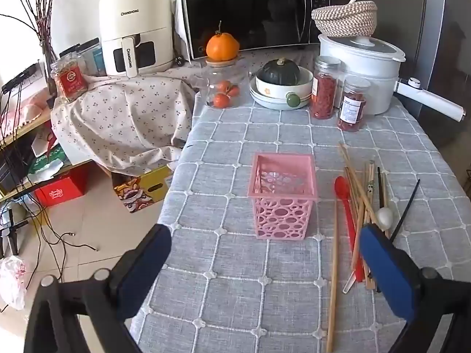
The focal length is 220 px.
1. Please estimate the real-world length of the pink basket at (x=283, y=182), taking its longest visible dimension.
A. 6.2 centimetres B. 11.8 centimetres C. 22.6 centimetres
B
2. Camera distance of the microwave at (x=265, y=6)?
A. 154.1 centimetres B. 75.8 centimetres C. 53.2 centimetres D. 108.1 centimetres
C
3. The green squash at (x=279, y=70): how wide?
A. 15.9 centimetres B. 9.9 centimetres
B
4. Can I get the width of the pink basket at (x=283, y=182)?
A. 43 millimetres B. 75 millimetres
B
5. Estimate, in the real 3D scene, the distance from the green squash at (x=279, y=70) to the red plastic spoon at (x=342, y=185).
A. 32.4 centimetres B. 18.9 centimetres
A
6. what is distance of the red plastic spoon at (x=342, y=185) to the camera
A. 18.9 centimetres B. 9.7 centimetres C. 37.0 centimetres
C
